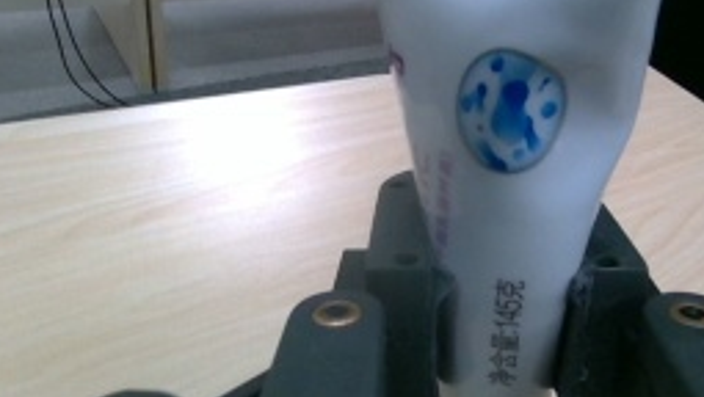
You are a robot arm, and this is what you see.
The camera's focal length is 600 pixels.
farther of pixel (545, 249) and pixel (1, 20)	Pixel (1, 20)
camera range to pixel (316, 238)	35.9 cm
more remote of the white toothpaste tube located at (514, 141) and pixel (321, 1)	Pixel (321, 1)
